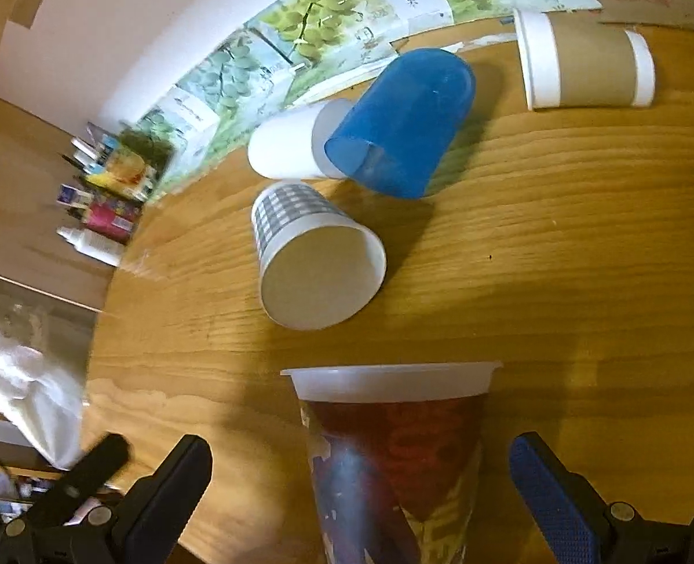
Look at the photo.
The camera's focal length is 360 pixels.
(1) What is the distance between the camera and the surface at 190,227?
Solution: The depth is 39.3 centimeters.
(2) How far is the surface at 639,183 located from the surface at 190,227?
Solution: Around 42.4 centimeters.
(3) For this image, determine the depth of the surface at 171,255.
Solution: 40.1 centimeters.
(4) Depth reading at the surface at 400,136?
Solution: The camera is 18.1 centimeters from the surface at 400,136.
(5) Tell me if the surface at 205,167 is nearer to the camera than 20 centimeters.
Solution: No.
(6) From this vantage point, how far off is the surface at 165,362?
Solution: I'd say 32.6 centimeters.
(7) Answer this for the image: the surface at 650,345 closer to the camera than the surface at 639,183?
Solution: Yes.
